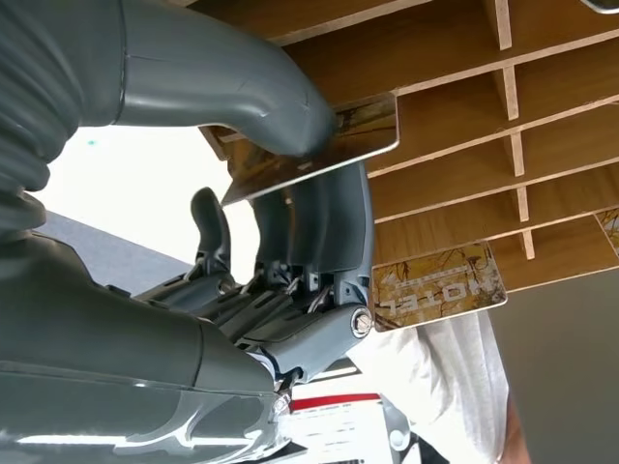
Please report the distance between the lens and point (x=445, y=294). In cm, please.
16.9 cm.
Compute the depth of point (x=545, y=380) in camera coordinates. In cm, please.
29.6 cm.
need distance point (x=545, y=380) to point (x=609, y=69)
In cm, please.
24.4 cm.
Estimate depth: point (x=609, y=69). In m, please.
0.132 m.
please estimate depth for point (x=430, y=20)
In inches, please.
5.4 in.
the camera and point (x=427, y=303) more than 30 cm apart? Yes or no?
No.
